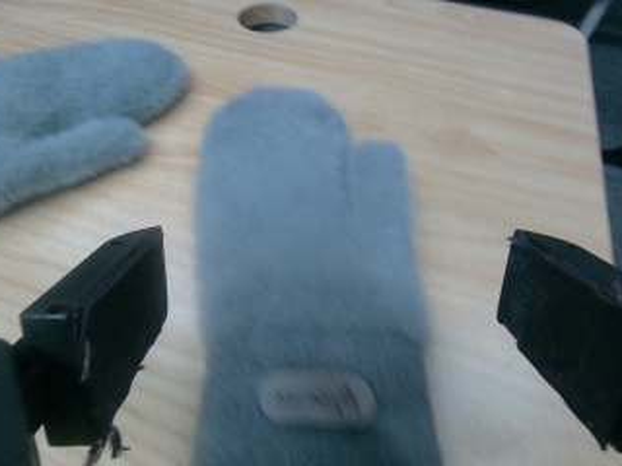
Operator: With pixel (271, 107) as zero, what's the depth of pixel (352, 65)? Use millimetres.
Robot: about 87 millimetres
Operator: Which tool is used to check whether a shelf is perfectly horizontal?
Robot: A spirit level
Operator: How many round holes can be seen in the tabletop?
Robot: There is one round hole in the tabletop.
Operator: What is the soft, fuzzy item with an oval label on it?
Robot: A mitten
Operator: How far does the camera sit from pixel (405, 255)? Use millimetres.
Robot: about 184 millimetres
Operator: What's the depth of the cuff located at (317, 358) in this frame? Use millimetres.
Robot: about 147 millimetres
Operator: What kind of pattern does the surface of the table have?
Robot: The table has a light wood grain pattern.
Operator: Is the separation between pixel (356, 65) and the camera under 200 millimetres?
Robot: no
